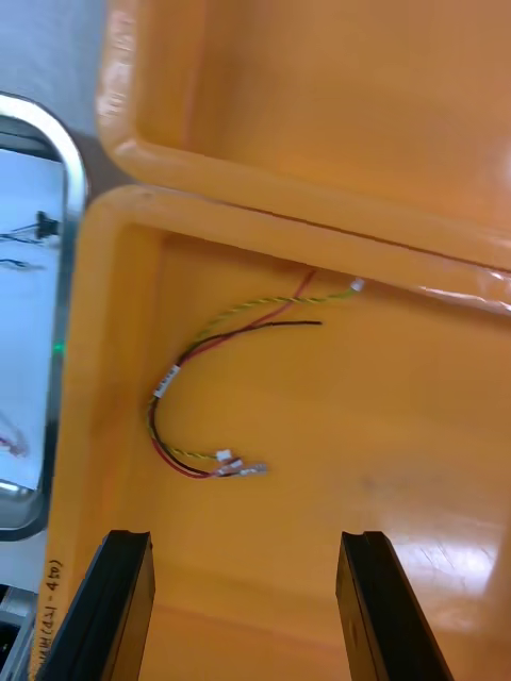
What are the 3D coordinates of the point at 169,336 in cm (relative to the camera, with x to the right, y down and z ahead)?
(-4.5, -0.2, 25.0)

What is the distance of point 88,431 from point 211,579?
0.548 ft

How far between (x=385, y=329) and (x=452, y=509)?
0.130 m

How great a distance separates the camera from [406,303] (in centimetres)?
23.7

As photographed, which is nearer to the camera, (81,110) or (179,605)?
(81,110)

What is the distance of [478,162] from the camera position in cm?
21.5

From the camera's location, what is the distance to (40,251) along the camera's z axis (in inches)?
9.48

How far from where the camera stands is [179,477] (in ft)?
0.900

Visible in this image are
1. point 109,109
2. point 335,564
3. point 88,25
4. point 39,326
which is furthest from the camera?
point 335,564

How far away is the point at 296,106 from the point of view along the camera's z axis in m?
0.214

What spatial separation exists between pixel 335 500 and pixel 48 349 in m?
0.206

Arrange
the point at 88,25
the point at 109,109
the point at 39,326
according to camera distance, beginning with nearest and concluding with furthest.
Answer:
1. the point at 109,109
2. the point at 88,25
3. the point at 39,326

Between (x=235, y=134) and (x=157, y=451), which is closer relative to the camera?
(x=235, y=134)

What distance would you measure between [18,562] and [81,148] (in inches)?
11.52

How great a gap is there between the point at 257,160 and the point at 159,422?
0.543ft

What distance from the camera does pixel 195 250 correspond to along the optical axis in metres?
0.236

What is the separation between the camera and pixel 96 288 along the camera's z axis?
0.179 m

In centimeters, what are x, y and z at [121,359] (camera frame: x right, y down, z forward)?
(-6.4, 1.0, 21.7)

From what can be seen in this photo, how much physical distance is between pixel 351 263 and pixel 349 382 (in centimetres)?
9.9

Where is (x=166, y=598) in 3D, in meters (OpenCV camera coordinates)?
(-0.058, 0.189, 0.303)

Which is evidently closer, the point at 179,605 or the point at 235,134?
the point at 235,134

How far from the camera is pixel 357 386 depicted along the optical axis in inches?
9.87

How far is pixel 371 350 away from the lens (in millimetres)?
245
